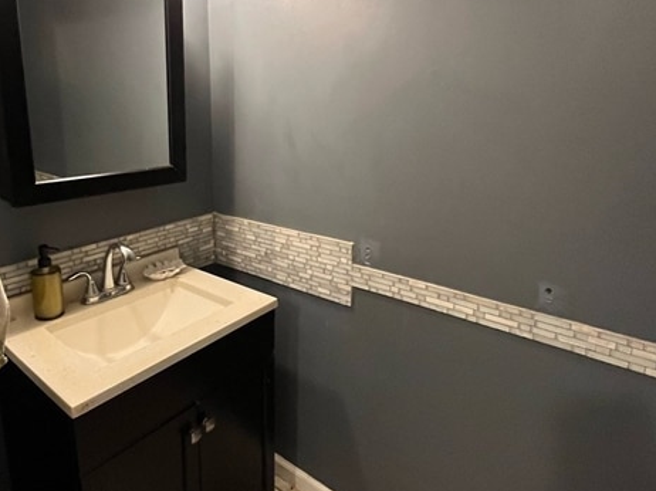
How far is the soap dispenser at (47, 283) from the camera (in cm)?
119.0
